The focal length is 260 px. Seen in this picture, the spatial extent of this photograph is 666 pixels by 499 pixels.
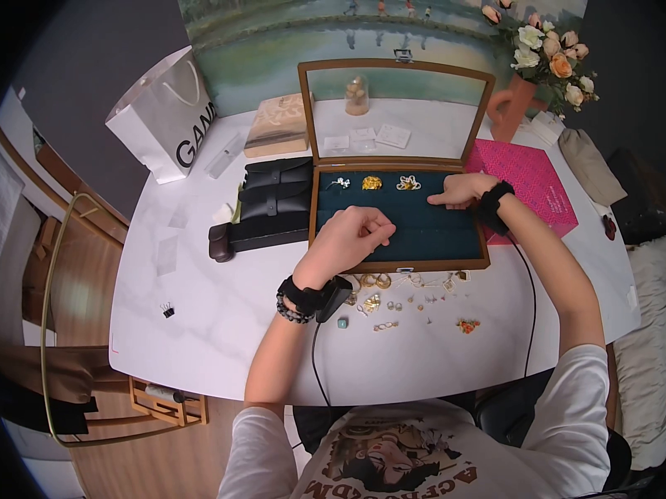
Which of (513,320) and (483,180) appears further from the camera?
(513,320)

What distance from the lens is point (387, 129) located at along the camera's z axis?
628 millimetres

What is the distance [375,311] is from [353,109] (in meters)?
0.58

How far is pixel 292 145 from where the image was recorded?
1.981 feet

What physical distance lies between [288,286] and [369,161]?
385mm

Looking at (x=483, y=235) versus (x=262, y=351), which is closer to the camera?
(x=262, y=351)

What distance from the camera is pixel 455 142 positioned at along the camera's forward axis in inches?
22.99

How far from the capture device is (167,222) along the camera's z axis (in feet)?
1.99

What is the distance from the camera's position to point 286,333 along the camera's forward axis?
31.7 centimetres

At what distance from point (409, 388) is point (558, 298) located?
0.28m

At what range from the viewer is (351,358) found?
411 millimetres

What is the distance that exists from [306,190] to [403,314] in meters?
0.33

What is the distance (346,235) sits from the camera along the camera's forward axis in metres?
0.32

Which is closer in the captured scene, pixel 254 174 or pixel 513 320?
pixel 513 320

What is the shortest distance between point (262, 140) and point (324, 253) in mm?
465

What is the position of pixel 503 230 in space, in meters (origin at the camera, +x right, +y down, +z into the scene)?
(0.280, -0.035, 0.355)

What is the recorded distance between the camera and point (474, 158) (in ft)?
1.55

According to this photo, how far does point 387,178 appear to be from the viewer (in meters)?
0.54

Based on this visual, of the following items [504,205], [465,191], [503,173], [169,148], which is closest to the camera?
[504,205]

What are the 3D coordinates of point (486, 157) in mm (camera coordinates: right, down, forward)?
(313, -199, 440)

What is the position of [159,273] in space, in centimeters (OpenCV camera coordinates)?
(-44.0, 5.3, 53.3)

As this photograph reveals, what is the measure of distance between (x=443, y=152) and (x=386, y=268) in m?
0.35

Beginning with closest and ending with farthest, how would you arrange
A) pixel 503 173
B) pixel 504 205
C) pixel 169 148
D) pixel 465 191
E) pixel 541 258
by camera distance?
pixel 541 258, pixel 504 205, pixel 465 191, pixel 503 173, pixel 169 148
